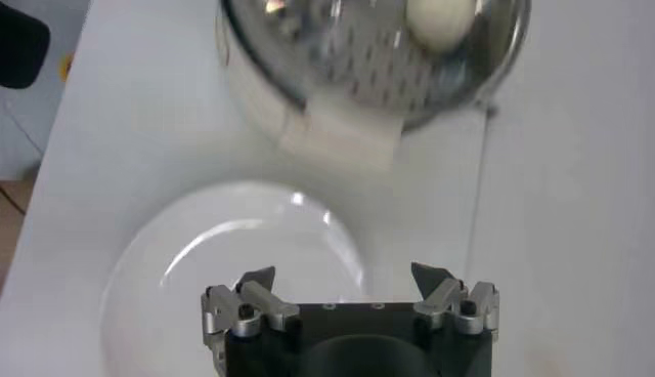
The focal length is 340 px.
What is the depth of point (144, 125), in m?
0.394
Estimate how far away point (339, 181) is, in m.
0.480
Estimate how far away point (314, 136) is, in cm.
26.5
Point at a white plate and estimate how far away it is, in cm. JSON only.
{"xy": [242, 226], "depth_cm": 42.0}
